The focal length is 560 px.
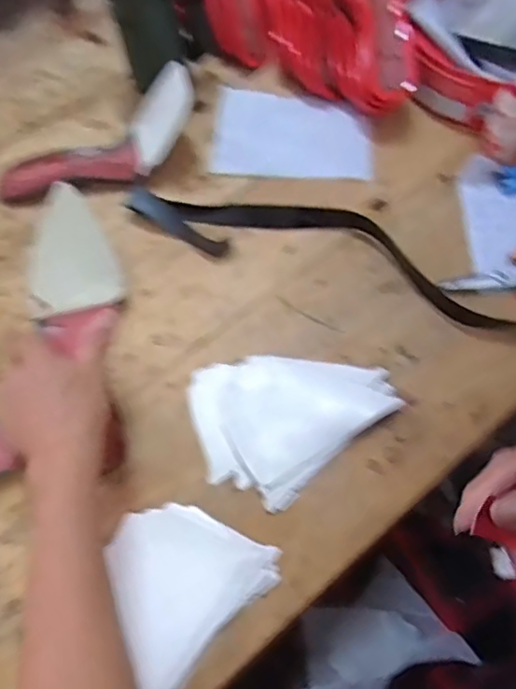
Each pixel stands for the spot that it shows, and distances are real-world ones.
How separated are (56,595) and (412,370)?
1.139 ft

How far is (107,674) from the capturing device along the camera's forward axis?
1.011 feet

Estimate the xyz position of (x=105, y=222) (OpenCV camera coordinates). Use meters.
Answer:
(-0.161, -0.129, 0.616)

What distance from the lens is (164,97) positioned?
24.63 inches

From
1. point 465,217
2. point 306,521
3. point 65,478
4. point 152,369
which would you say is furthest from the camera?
point 465,217

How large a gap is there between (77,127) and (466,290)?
0.49 m

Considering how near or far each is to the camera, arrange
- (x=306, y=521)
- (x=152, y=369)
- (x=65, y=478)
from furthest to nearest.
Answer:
(x=152, y=369) > (x=306, y=521) > (x=65, y=478)

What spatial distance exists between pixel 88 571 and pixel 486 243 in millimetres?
487

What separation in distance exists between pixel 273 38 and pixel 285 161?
16.7cm

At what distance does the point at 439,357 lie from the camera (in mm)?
520

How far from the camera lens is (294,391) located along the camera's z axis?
0.50 metres

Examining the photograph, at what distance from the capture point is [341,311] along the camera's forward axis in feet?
1.82

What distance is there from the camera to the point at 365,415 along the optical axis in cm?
49.2

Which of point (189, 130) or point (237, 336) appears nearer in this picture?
point (237, 336)

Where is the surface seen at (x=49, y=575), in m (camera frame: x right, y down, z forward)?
(-0.120, 0.134, 0.326)

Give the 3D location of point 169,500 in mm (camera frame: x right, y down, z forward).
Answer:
(-75, 133, 478)

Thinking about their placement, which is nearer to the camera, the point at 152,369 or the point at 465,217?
the point at 152,369

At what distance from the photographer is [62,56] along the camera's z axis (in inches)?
29.38

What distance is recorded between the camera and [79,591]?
32.7cm

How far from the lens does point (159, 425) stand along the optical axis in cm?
50.9

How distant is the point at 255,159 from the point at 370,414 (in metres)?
0.33

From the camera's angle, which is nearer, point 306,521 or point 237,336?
point 306,521

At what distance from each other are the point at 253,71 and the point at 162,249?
0.29 m
